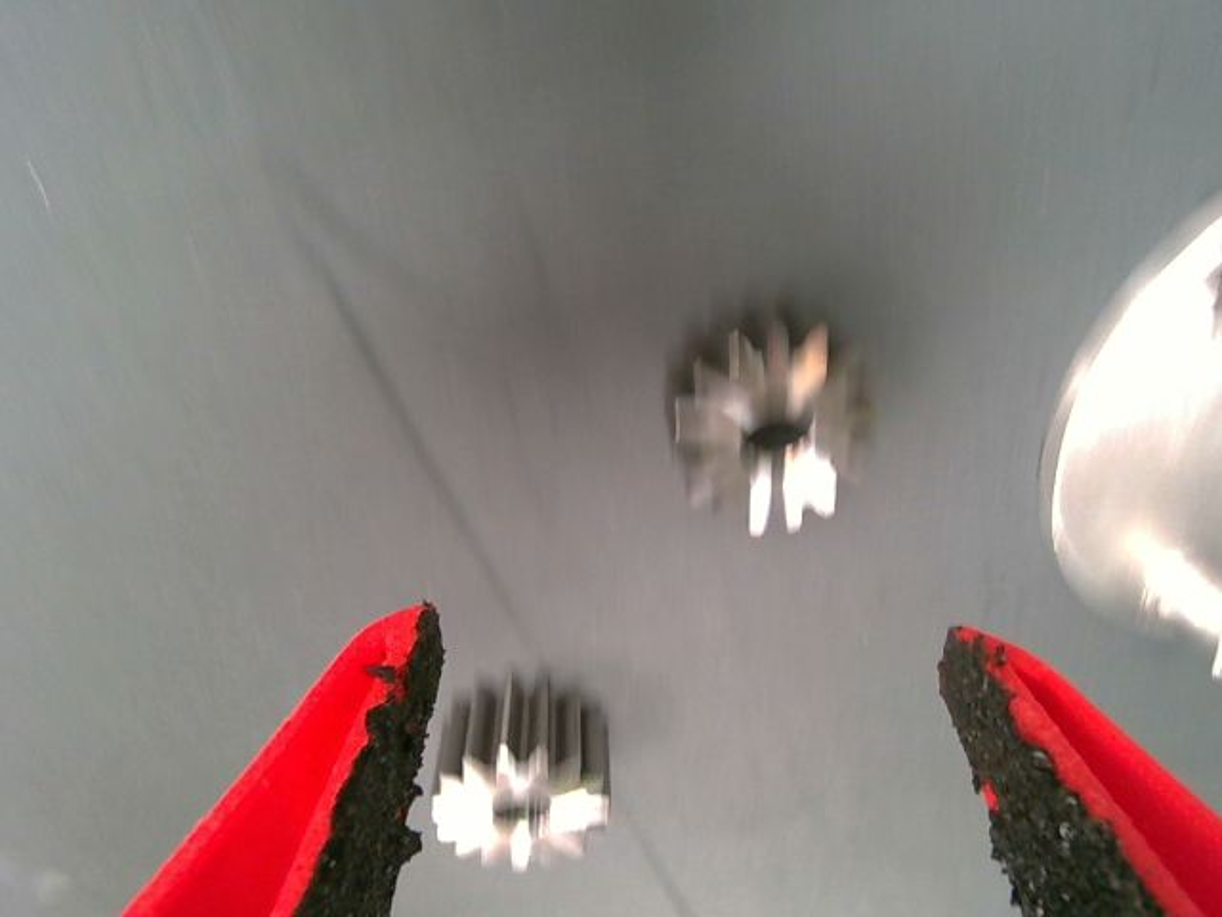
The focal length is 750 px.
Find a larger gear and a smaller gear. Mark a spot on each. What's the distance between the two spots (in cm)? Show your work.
Larger gear: pixel (518, 784), depth ≈ 20.7 cm
Smaller gear: pixel (768, 425), depth ≈ 18.2 cm
Gap across the image ≈ 11.8 cm
Depth gap = 20.7 − 18.2 = 2.5 cm
Distance = √(gap across the image² + depth gap²) = √(11.8² + 2.5²) = 12.1 cm
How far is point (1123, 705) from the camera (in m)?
0.253
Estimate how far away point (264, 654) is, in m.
0.213
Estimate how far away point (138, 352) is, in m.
0.163
